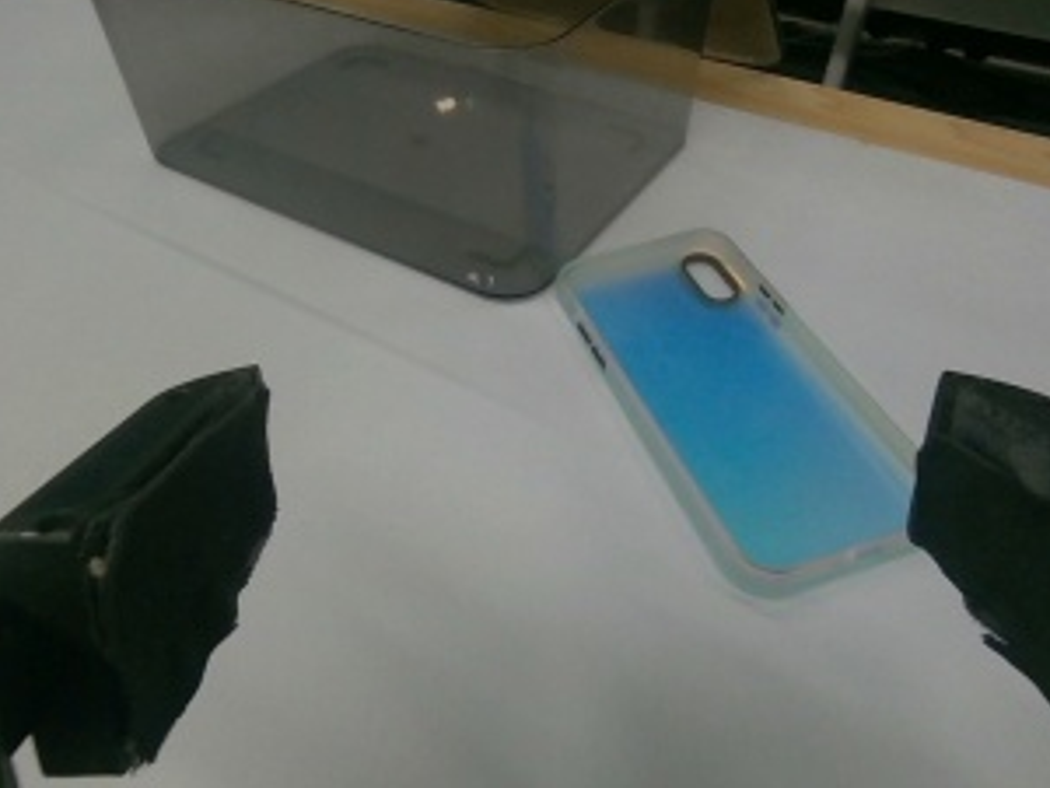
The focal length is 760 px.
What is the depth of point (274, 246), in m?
0.319
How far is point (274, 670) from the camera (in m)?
0.192
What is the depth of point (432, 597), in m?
0.206
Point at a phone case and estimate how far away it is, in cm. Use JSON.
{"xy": [778, 450], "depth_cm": 23.9}
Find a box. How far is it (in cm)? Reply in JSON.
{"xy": [425, 96], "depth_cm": 24.7}
